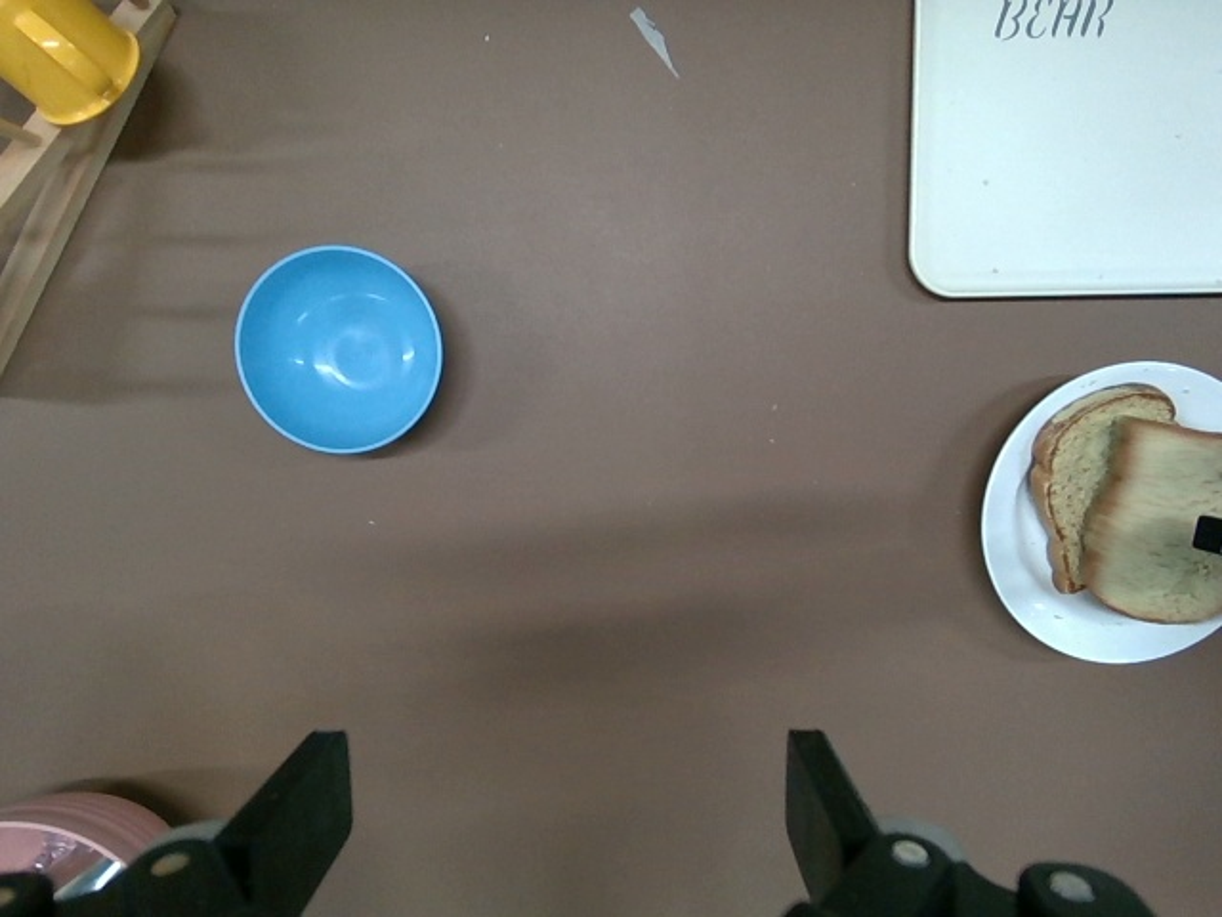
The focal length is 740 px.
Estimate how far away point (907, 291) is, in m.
0.534
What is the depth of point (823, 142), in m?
0.521
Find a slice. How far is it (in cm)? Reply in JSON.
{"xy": [1142, 568], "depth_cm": 51.9}
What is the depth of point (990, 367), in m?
0.543
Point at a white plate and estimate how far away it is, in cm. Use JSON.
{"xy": [1075, 625], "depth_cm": 54.9}
